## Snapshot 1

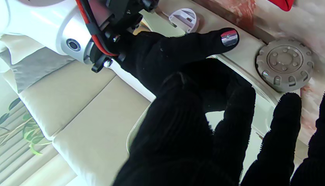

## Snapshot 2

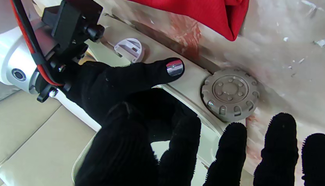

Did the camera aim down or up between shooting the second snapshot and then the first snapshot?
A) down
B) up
A

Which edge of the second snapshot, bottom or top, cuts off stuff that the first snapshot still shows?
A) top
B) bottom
B

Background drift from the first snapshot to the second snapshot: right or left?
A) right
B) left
B

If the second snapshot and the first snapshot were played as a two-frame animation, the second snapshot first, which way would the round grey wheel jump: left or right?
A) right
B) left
A

